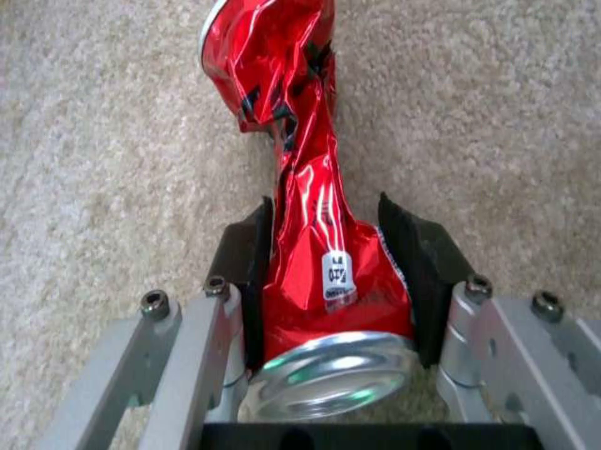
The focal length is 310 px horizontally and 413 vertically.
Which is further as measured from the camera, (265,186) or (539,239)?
(265,186)

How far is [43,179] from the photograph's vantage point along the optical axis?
168 mm

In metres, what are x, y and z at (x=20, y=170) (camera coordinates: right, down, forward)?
(-0.159, -0.021, 0.173)

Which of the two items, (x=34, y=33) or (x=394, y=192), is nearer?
(x=394, y=192)

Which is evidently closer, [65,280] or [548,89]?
[548,89]

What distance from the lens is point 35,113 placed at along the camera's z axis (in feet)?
0.593

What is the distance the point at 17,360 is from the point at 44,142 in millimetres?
89

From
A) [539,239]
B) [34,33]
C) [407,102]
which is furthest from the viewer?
[34,33]

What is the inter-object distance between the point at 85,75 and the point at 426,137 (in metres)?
0.189

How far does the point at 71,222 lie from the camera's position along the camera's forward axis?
157mm

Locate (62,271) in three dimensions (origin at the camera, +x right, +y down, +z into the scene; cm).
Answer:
(-11.8, 1.9, 15.1)

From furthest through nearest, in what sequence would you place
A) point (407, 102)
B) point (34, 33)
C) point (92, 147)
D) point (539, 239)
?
point (34, 33) → point (92, 147) → point (407, 102) → point (539, 239)

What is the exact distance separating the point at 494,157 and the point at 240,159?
106 millimetres

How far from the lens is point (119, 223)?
15.0 centimetres

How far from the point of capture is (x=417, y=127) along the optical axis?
12.8 centimetres

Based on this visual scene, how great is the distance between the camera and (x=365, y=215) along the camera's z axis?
133mm

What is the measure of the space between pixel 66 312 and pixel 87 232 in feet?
0.098

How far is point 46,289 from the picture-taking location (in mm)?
151

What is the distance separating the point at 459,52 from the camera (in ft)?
0.427

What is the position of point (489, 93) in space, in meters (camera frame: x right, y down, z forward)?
(0.075, -0.039, 0.123)

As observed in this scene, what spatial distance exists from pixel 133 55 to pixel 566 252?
213 millimetres

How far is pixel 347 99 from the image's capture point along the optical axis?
5.57 inches

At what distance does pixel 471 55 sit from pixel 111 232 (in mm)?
175
